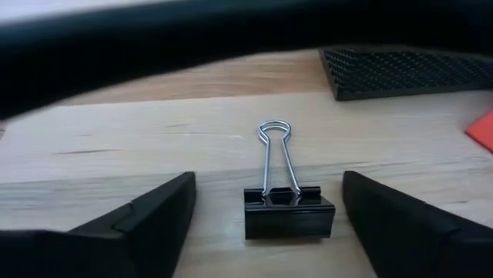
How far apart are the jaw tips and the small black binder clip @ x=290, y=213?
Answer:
2.4 cm.
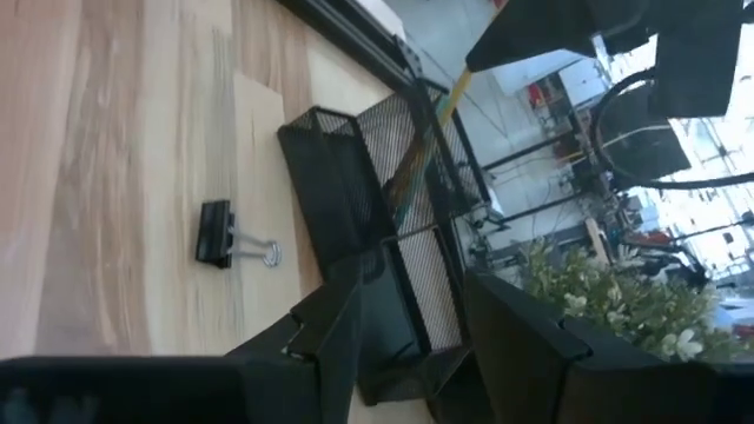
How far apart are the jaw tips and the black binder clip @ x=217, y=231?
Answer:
13.2 cm.
